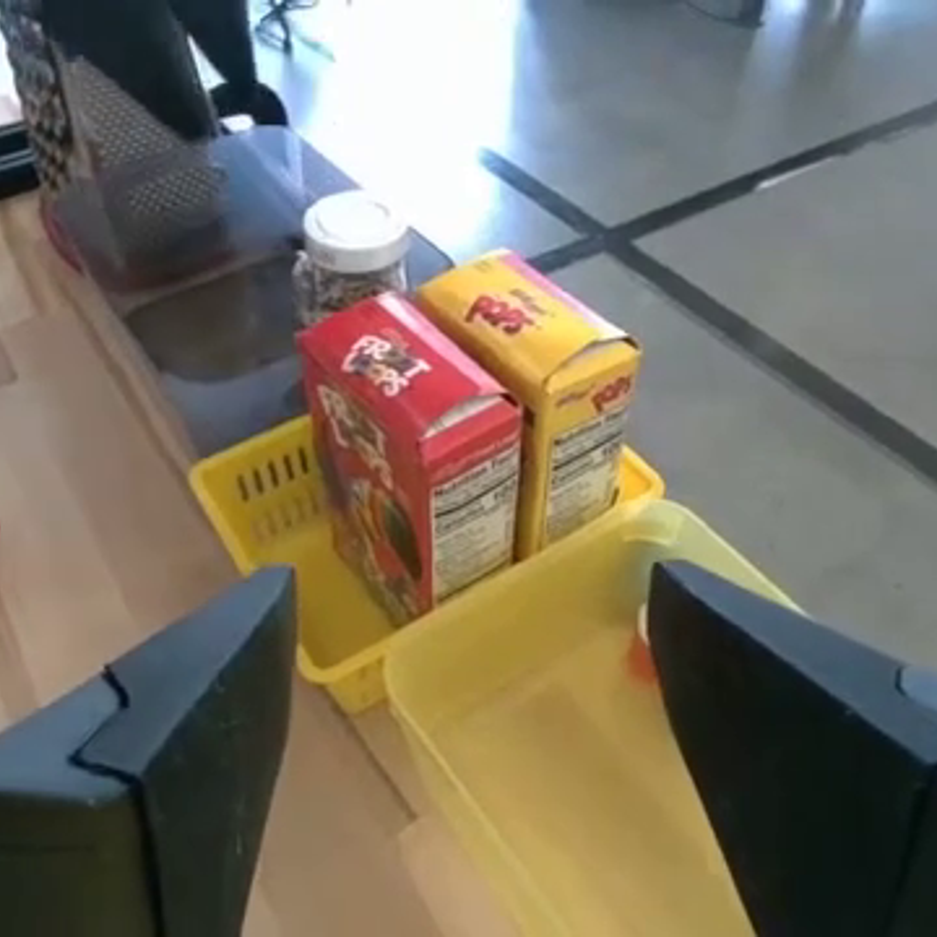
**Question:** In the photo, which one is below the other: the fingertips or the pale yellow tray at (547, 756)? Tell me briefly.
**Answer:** In the photo, the pale yellow tray at (547, 756) is below the fingertips.

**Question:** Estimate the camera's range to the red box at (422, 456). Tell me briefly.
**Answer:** I'd say 25cm.

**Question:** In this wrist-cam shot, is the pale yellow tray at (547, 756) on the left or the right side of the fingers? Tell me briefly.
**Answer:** Right, that's it.

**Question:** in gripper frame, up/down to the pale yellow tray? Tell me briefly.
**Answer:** A correction of 15cm down.

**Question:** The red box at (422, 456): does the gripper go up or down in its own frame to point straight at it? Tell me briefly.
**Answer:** Go down.

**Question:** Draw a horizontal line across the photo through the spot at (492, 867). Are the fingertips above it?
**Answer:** Yes.

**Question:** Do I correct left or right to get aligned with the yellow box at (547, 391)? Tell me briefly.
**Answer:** Right!

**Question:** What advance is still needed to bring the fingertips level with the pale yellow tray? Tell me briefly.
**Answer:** About 15cm along the axis.

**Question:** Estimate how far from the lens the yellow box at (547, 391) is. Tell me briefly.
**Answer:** Roughly 26cm.

